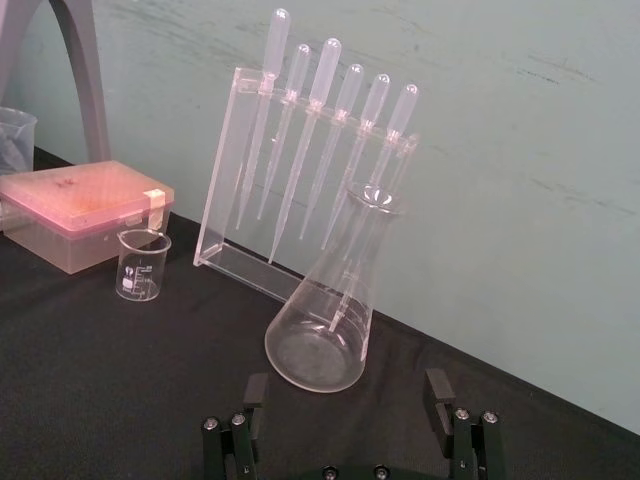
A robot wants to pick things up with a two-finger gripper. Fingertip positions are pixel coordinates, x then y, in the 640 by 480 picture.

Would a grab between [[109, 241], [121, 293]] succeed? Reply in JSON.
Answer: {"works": false, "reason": "blocked"}

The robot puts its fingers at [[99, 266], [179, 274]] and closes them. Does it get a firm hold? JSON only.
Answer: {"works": true}

